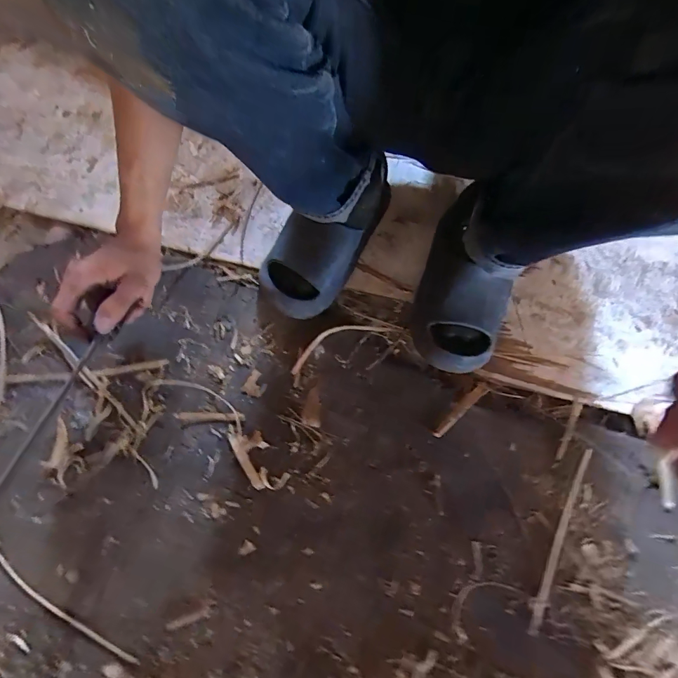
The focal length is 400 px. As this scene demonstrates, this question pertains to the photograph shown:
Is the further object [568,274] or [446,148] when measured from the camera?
[568,274]

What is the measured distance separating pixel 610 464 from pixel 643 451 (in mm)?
45

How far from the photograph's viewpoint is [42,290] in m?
0.576

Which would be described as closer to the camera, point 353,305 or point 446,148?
point 446,148

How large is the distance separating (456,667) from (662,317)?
52.9cm

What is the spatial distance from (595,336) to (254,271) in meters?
0.507

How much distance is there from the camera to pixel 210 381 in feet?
1.802

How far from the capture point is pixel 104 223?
0.650m

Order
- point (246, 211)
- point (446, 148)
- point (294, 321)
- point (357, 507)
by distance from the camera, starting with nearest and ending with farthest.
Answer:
point (446, 148)
point (357, 507)
point (294, 321)
point (246, 211)

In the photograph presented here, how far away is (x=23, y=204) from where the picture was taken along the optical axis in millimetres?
634

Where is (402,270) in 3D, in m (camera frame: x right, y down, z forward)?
(0.098, -0.106, 0.626)

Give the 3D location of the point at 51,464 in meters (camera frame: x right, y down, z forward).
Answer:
(-0.364, 0.159, 0.511)

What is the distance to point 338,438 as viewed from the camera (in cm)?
51.7

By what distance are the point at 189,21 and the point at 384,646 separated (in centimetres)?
56.3

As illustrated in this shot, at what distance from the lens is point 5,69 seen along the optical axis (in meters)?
0.739

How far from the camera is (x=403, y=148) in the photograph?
470mm

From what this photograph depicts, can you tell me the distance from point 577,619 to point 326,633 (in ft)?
0.914

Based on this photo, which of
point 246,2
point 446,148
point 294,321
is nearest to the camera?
point 246,2

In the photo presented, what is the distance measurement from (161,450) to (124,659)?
0.224 meters

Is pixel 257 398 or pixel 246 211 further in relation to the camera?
pixel 246 211

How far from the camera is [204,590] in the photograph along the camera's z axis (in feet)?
1.538

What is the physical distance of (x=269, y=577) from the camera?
0.470m

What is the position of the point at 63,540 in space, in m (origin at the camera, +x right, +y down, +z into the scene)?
(-0.335, 0.245, 0.492)
